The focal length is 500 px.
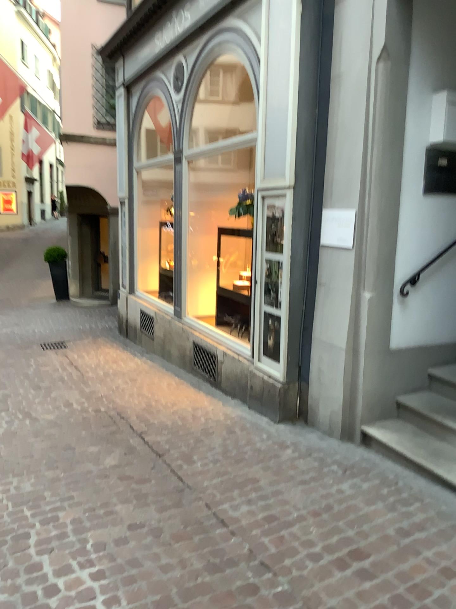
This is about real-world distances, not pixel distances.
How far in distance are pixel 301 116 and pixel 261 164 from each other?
1.69 ft

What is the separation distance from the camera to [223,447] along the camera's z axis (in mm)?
3768

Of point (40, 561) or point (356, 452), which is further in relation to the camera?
point (356, 452)

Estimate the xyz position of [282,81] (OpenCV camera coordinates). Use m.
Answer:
(0.45, -1.74, 4.05)

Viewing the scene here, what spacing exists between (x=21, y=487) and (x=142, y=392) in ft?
6.09

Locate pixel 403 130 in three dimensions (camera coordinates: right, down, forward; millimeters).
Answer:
(1229, -1159, 3502)

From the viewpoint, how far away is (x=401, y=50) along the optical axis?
10.8 feet

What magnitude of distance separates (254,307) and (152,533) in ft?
7.55

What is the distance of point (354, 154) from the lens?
3.49 meters

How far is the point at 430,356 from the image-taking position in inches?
150

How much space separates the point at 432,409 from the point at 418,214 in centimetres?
137

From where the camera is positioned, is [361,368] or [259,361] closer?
[361,368]

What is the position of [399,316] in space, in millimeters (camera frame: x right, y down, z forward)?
(1278, 138, 3742)

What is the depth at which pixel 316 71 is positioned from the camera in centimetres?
386

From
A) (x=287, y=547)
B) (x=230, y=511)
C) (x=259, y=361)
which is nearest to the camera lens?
(x=287, y=547)

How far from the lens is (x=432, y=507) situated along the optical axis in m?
2.82

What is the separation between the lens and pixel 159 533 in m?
2.64

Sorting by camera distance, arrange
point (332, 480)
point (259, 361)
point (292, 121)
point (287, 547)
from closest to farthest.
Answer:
point (287, 547) → point (332, 480) → point (292, 121) → point (259, 361)

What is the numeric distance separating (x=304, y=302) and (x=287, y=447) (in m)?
1.18

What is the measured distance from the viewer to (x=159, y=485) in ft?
10.5

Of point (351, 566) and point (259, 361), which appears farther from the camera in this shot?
point (259, 361)

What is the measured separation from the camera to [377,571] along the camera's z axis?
2.26 metres

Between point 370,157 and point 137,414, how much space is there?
112 inches
